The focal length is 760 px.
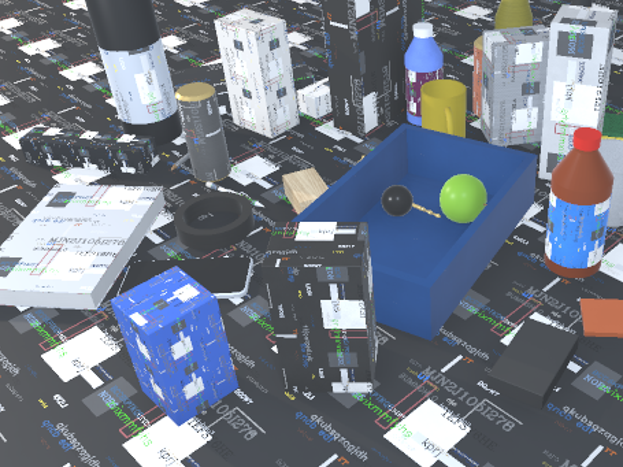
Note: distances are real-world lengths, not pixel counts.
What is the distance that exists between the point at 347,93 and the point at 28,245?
1.607 ft

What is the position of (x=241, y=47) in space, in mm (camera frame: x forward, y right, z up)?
(1163, -100, 274)

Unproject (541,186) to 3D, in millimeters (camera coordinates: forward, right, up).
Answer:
(1036, 320, 66)

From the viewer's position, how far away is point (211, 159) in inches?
43.64

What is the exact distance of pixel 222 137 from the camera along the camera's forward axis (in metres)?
1.108

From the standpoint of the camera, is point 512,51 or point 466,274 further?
point 512,51

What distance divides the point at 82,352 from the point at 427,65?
2.079 ft

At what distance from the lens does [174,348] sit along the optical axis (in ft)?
2.368

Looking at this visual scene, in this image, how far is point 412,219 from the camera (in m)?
1.001

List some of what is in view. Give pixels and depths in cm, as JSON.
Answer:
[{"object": "box", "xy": [575, 78], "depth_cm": 94.7}]

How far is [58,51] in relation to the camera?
1593 mm

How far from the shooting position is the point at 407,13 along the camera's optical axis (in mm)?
1177

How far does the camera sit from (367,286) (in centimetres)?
72.7

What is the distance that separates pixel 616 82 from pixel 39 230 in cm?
93.7

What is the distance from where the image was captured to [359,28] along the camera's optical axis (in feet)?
3.608

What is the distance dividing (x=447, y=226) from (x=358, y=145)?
258 mm
